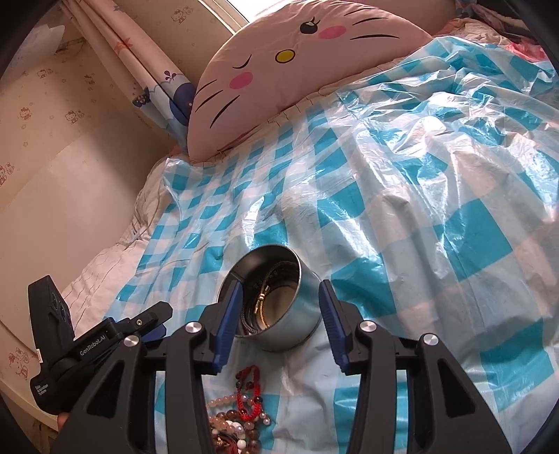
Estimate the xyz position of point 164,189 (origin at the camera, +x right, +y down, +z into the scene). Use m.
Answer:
(-0.428, -0.164, 0.697)

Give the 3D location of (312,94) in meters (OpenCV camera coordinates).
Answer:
(0.108, -0.488, 0.631)

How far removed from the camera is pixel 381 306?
143mm

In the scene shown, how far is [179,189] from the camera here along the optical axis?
0.689 metres

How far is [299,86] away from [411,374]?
0.816 m

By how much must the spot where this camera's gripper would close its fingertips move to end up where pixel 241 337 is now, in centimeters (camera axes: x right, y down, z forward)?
(-3.3, 4.8, 3.1)

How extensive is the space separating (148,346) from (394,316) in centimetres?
15.2

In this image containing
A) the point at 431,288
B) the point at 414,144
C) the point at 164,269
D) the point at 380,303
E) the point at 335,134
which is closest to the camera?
the point at 431,288

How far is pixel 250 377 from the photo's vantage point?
17.1cm

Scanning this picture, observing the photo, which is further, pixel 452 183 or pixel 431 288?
pixel 452 183

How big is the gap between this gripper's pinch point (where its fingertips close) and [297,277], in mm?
88

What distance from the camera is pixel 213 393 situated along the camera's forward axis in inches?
6.80

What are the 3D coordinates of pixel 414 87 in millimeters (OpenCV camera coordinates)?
(291, -321, 320)

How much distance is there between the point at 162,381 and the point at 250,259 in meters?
0.205

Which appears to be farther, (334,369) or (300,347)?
(300,347)

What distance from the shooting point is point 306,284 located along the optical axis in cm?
17.3

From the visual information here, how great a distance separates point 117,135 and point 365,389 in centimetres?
136.0

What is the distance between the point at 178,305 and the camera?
304 mm

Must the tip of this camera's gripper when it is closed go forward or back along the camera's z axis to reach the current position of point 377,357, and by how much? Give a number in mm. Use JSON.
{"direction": "back", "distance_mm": 70}

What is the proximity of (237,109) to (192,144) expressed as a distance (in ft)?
0.845

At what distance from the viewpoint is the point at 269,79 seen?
0.632m

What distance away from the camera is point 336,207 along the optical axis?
0.235 meters

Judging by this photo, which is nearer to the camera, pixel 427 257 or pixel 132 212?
pixel 427 257

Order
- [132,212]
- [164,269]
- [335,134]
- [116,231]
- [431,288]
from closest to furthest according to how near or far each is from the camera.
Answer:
[431,288]
[335,134]
[164,269]
[116,231]
[132,212]

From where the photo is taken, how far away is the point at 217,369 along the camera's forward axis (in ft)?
0.215

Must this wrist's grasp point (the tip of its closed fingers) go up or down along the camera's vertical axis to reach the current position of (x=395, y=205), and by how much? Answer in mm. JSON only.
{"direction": "up", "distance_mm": 62}

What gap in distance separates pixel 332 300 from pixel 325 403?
8.6 centimetres
